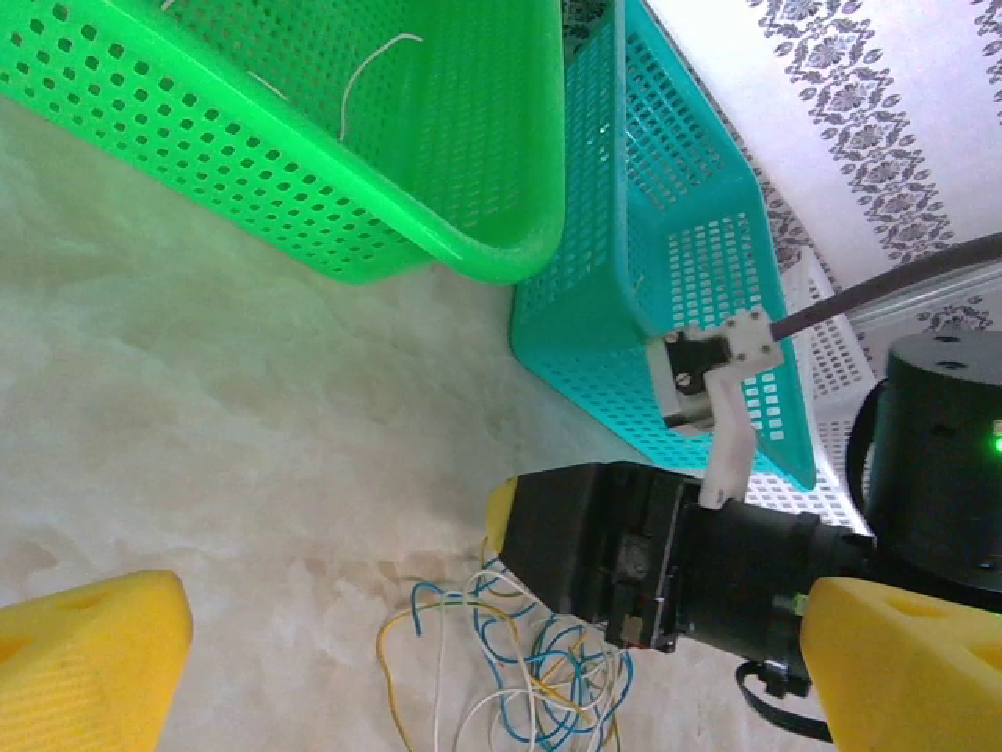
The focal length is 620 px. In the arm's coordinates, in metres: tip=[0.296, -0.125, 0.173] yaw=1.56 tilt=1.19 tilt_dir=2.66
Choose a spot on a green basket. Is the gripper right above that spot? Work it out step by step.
Green basket: pixel (213, 94)
Spot straight below the gripper: (100, 663)
Error right in the picture ~ -0.046 m, ignoring height (the point only appears right of the landing spot because of the viewpoint)
Error up in the picture ~ 0.134 m
Picture right, in the arm's axes = (cos(yaw), sin(yaw)) = (cos(1.56), sin(1.56)) = (0.011, 1.000)
Picture up, in the arm's axes = (-sin(yaw), cos(yaw)) = (-1.000, 0.011)
Move = error right * picture right + error up * picture up = -0.046 * (0.011, 1.000) + 0.134 * (-1.000, 0.011) = (-0.135, -0.045) m
Target = tip + move = (0.296, -0.125) + (-0.135, -0.045) = (0.161, -0.170) m
Distance to move = sqrt((-0.135)**2 + (-0.045)**2) = 0.142 m
Lined up (within 0.02 m)? 0.142 >= 0.02, so no
